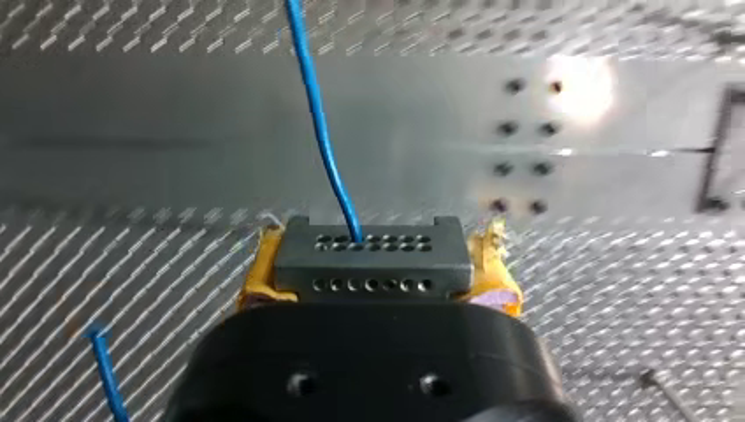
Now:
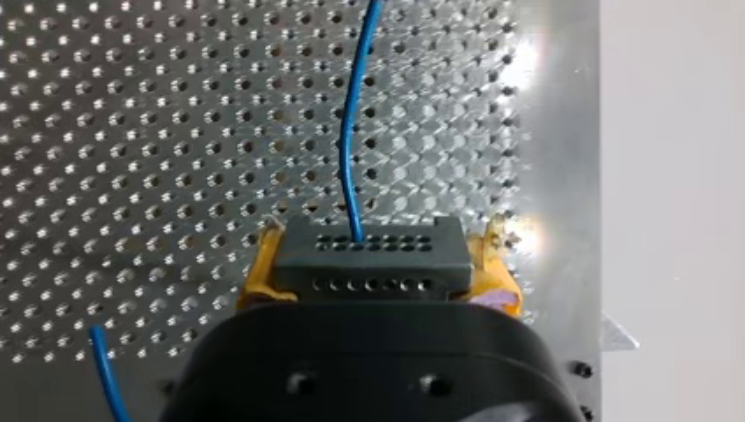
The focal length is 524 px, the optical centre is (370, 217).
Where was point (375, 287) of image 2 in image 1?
moved
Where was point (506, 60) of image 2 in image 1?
out of view
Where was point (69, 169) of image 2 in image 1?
out of view
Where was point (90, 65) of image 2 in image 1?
out of view
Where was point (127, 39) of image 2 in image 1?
out of view
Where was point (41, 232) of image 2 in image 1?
out of view
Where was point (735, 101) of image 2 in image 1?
out of view
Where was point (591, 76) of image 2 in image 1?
out of view
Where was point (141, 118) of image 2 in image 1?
out of view
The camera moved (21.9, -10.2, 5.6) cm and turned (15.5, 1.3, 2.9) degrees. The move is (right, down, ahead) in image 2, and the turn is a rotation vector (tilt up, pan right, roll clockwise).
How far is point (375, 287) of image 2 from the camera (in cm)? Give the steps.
Same point in image 1: it moved, so can't triangulate
Depth by eye ≈ 11.5 cm
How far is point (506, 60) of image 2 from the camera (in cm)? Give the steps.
Same point in image 1: out of view, so can't triangulate
Depth by eye ≈ 34.6 cm
